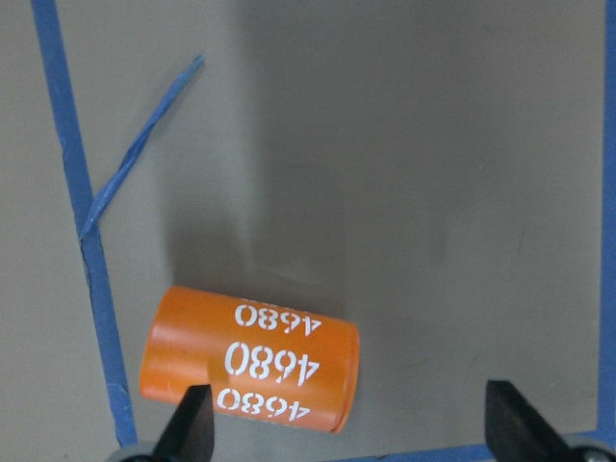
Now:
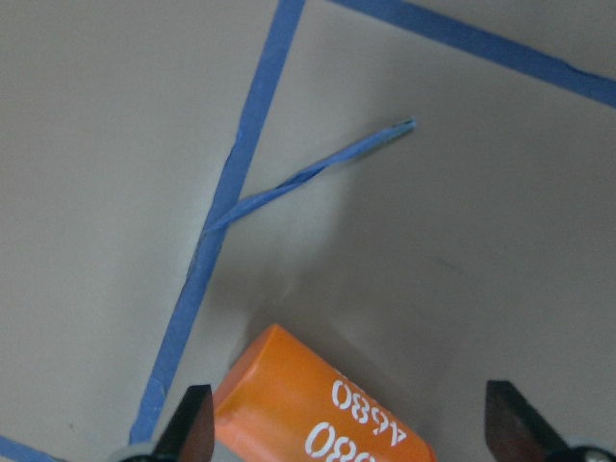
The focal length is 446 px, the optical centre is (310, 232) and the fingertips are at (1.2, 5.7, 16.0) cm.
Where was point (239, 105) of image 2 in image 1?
[48, 116]
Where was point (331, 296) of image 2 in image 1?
[217, 239]
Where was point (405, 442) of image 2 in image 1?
[320, 327]
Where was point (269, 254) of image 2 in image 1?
[145, 229]
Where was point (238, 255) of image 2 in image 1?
[119, 243]
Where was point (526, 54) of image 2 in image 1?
out of view
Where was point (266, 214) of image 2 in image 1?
[123, 197]
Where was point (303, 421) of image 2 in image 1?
[215, 350]
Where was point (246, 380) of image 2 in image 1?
[153, 341]
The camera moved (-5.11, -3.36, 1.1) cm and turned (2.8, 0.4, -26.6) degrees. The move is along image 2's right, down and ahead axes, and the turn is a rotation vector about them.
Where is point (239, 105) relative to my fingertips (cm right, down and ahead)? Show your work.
Match in image 1: (48, 116)
Lens distortion: small
With the camera's turn undone = (48, 116) rotated by (-2.8, -0.4, 26.6) degrees = (122, 34)
Shift in x = 122 - 239 = -117 px
Pixels from centre = 122 - 310 = -188 px
Depth = (focal length * move right - pixels from centre * move ahead) / shift = (446 * (-5.11) - (-188) * 1.1) / (-117) = (-2279.06 - (-206.8)) / (-117) = -2072.26 / (-117) = 17.7 cm
Right of the camera = (x - centre x) * depth / focal length = (239 - 310) * 17.7 / 446 = -2.8 cm
Down from the camera = (y - centre y) * depth / focal length = (105 - 232) * 17.7 / 446 = -5.0 cm
From the fingertips = (right, down, depth) - fingertips = (-2.8, -5.0, 17.7) - (1.2, 5.7, 16.0) = (-4.0, -10.7, 1.7) cm
Between the fingers? no
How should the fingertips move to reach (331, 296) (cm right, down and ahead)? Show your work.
Match in image 1: (217, 239)
Lens distortion: small
With the camera's turn undone = (217, 239) rotated by (-2.8, -0.4, 26.6) degrees = (216, 217)
Shift in x = 216 - 331 = -115 px
Pixels from centre = 216 - 310 = -94 px
Depth = (focal length * move right - pixels from centre * move ahead) / shift = (446 * (-5.11) - (-94) * 1.1) / (-115) = (-2279.06 - (-103.4)) / (-115) = -2175.66 / (-115) = 18.9 cm
Right of the camera = (x - centre x) * depth / focal length = (331 - 310) * 18.9 / 446 = 0.9 cm
Down from the camera = (y - centre y) * depth / focal length = (296 - 232) * 18.9 / 446 = 2.7 cm
From the fingertips = (right, down, depth) - fingertips = (0.9, 2.7, 18.9) - (1.2, 5.7, 16.0) = (-0.3, -3.0, 2.9) cm
Between the fingers? no
